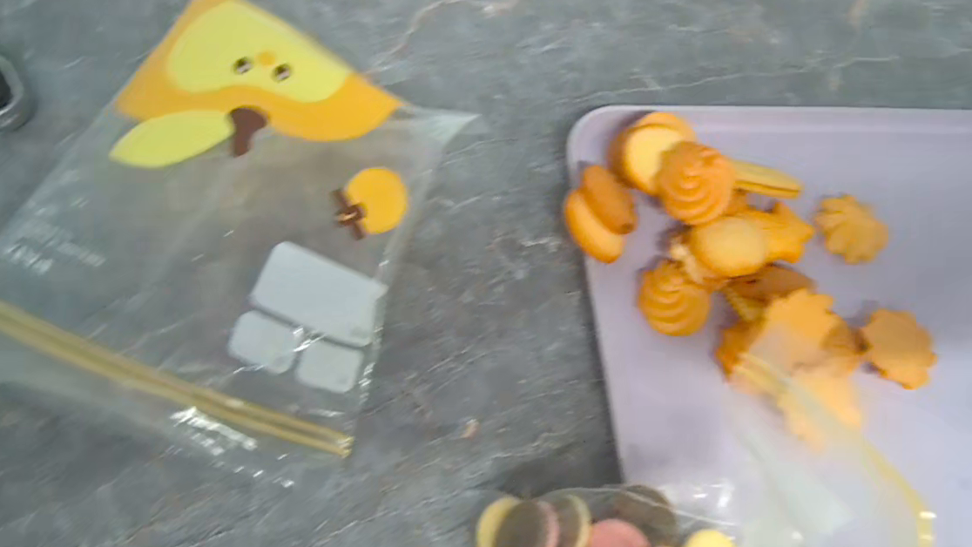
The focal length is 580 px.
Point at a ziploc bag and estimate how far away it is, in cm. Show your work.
Location: (176, 293)
Edge pixels: (117, 422), (334, 55)
Apparent size = sqrt((334 - 117)^2 + (422 - 55)^2) = 426 px
Real size: about 17.9 cm
Depth = focal length * real size / apparent size = 580 * 17.9 / 426 = 24.4 cm
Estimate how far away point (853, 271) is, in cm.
34.9
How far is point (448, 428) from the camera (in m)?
0.282
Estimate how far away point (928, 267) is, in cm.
35.9
